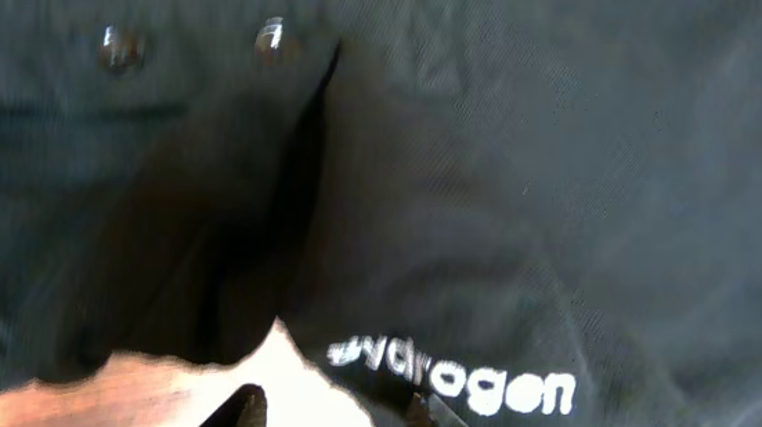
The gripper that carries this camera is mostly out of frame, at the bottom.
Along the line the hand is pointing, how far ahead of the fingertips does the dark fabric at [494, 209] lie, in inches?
2.6 inches.
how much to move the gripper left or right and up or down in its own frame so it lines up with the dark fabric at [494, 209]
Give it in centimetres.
5.0 centimetres to the right, then 2.0 centimetres up.
